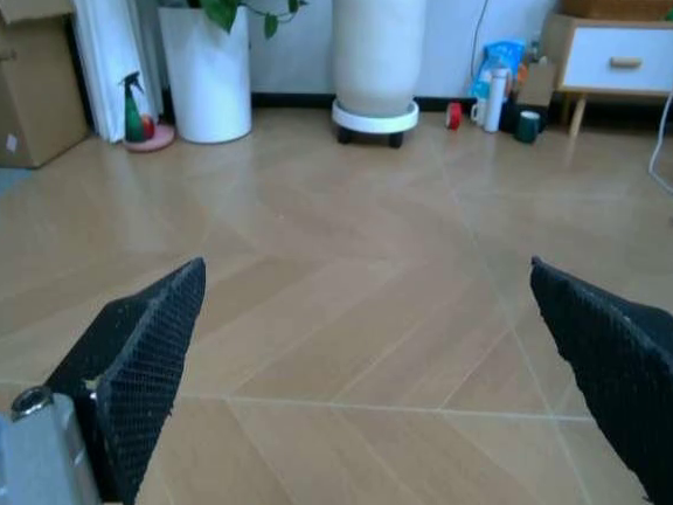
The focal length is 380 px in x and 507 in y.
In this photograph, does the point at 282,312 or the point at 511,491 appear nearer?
the point at 511,491

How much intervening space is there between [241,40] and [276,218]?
2.568ft

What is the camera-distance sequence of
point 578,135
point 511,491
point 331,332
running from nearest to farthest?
point 511,491, point 331,332, point 578,135

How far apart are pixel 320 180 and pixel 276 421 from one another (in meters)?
0.879

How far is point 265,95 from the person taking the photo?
84.74 inches

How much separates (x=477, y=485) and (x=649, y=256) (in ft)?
2.902

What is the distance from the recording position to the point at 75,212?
122.2 centimetres

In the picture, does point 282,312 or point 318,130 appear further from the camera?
point 318,130

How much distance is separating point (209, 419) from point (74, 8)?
1538mm

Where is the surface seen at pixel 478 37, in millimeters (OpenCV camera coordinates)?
(737, -835, 1991)

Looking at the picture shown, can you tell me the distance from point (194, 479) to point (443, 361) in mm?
504

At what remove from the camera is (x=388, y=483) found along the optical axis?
23.54 inches

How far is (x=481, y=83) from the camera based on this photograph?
1.923m

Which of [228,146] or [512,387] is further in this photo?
[228,146]

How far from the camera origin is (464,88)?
2.088 m

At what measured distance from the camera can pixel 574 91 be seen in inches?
69.20

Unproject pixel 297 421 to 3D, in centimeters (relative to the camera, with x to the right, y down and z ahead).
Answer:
(-7.1, 22.9, 67.6)

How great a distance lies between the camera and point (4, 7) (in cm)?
125.1

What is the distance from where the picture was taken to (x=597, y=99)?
2111mm

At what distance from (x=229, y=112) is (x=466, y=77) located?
1.265 metres

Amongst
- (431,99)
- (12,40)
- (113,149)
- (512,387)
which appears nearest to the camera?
(512,387)

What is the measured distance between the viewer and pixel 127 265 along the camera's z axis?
3.316 ft

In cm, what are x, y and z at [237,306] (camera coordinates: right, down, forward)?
(-23.7, 9.8, 89.8)
